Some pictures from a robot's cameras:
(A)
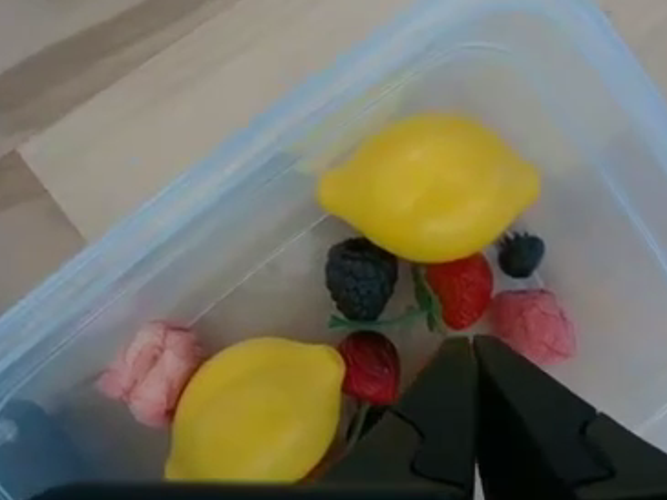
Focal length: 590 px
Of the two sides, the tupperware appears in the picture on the right.
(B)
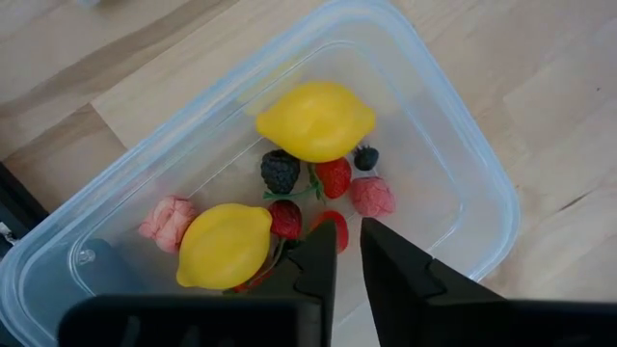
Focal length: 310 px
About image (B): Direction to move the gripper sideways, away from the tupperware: right.
